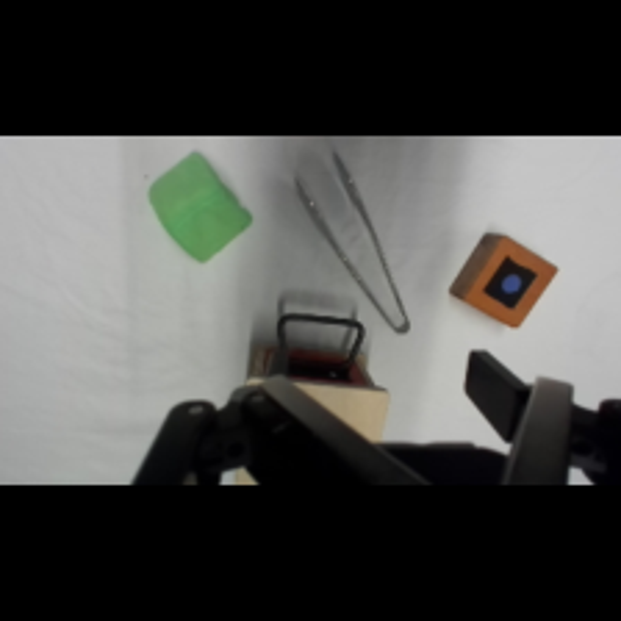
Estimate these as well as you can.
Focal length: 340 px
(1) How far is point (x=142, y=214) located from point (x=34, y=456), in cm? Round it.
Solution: About 38 cm, straight-line.
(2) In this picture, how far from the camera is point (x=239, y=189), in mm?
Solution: Estimated at 405 mm.
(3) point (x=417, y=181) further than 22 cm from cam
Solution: Yep
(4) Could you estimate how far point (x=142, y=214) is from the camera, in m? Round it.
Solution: I'd estimate 0.40 m.
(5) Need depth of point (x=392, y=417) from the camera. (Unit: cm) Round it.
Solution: It's about 50 cm away.
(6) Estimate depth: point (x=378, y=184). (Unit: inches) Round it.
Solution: 16 in from the camera.
